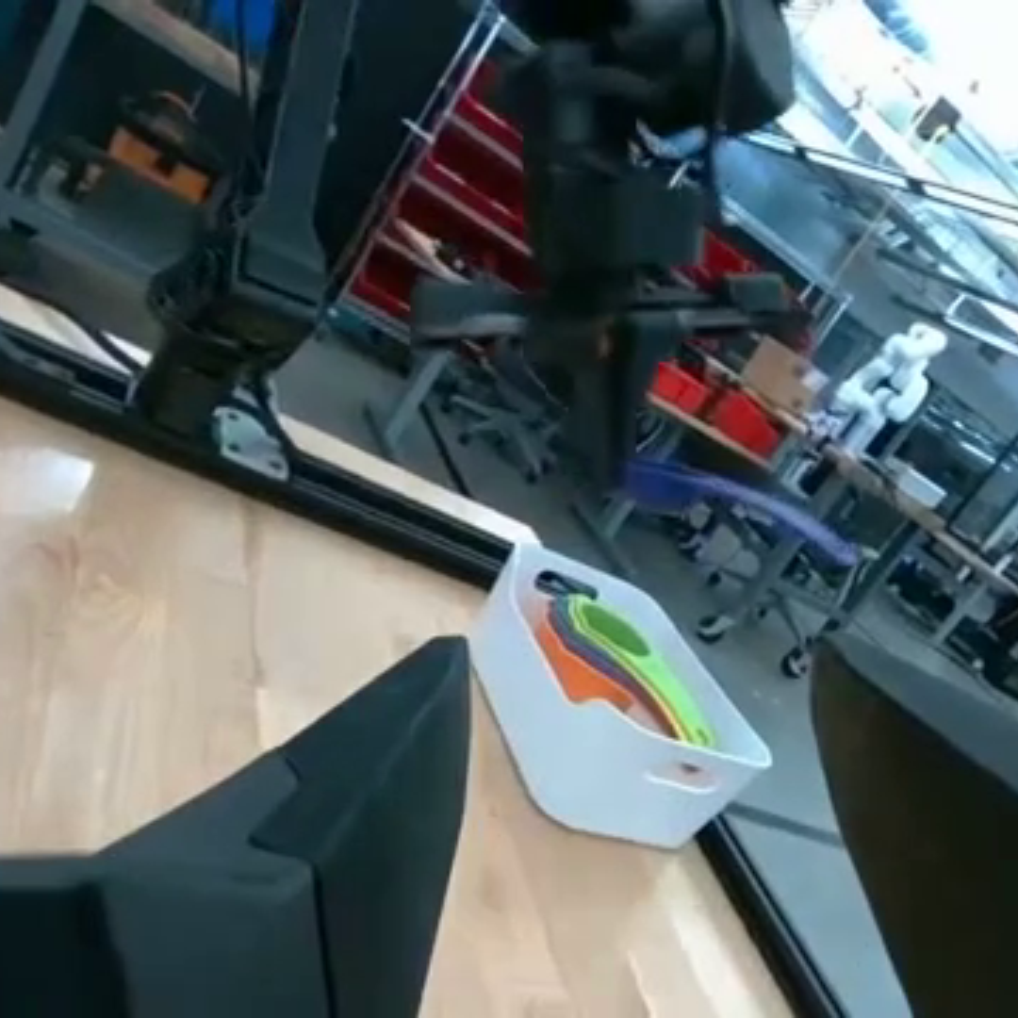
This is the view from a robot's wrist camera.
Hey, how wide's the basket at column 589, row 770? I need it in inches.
7.8 in
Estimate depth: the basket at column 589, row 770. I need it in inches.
19.5 in
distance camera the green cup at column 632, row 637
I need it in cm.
60.2 cm
